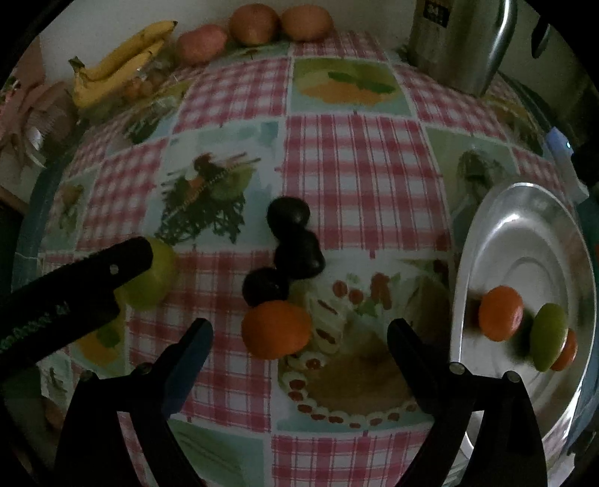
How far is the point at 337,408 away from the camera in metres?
0.120

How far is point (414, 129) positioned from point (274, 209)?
5.78 inches

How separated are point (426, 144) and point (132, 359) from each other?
0.307 meters

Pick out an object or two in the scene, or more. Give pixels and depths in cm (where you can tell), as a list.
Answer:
- steel plate [524, 232]
- orange fruit [276, 330]: 10.5 cm
- metal kettle [460, 41]
- red-checked tablecloth [359, 180]: 15.5 cm

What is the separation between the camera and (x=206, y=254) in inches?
6.03

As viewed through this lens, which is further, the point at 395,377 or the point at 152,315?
the point at 152,315

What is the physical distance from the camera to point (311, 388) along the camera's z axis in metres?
0.125

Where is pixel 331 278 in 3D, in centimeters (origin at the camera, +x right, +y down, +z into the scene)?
(2.0, 1.3, 14.1)

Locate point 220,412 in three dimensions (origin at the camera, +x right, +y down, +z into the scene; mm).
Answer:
(-53, 106, 125)

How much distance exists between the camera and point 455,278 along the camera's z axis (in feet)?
0.431

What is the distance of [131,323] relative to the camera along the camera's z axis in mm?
147

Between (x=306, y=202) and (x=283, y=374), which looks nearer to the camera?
(x=283, y=374)

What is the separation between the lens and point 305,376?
0.419 ft

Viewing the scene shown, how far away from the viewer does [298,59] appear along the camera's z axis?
202mm

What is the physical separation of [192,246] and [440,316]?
0.180 m

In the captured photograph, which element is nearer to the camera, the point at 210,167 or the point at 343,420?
the point at 343,420

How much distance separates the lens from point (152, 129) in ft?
0.648

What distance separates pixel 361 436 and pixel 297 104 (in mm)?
270
